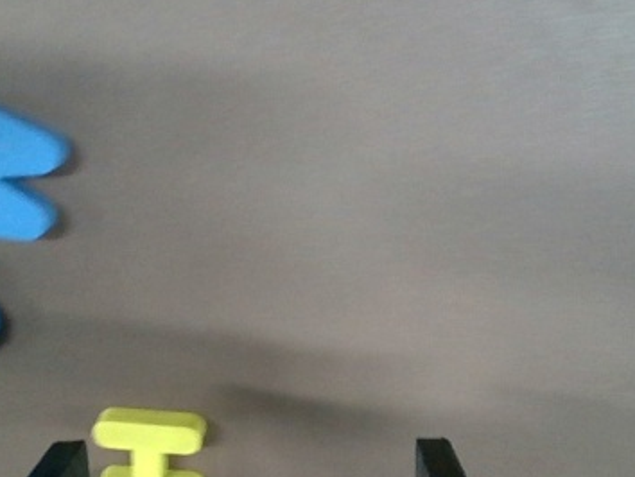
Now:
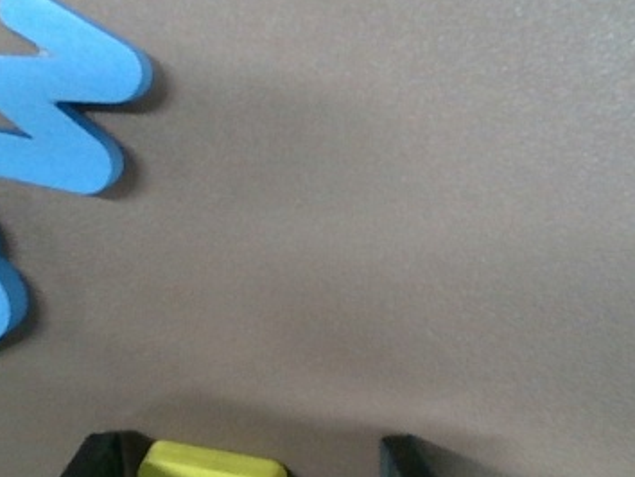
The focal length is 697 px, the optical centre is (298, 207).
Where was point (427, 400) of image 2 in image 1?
[297, 359]
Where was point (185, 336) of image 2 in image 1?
[118, 331]
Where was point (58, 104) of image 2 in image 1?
[1, 180]
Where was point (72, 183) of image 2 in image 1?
[20, 235]
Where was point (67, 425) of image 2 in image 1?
[41, 404]
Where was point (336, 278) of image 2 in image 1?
[220, 279]
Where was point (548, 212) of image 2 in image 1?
[363, 218]
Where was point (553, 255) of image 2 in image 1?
[371, 247]
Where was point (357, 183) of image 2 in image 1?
[225, 211]
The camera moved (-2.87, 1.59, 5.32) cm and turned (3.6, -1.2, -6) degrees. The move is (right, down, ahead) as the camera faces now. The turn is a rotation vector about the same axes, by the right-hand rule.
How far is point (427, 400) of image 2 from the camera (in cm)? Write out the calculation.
In image 1: (297, 359)
Lens distortion: small
Without the rotation = (297, 359) rotated by (-3.6, 1.2, 6) degrees = (293, 405)
Parallax in x = 293 - 427 = -134 px
Pixels from centre = 293 - 298 = -5 px
Depth = (focal length × move right - pixels from centre × move ahead) / parallax = (697 × (-2.87) - (-5) × 5.32) / (-134) = (-2000.39 - (-26.6)) / (-134) = -1973.79 / (-134) = 14.7 cm
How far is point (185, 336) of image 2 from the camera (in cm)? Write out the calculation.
In image 1: (118, 331)
Lens distortion: small
Without the rotation = (118, 331) rotated by (-3.6, 1.2, 6) degrees = (117, 357)
Parallax in x = 117 - 185 = -68 px
Pixels from centre = 117 - 298 = -181 px
Depth = (focal length × move right - pixels from centre × move ahead) / parallax = (697 × (-2.87) - (-181) × 5.32) / (-68) = (-2000.39 - (-962.92)) / (-68) = -1037.47 / (-68) = 15.3 cm
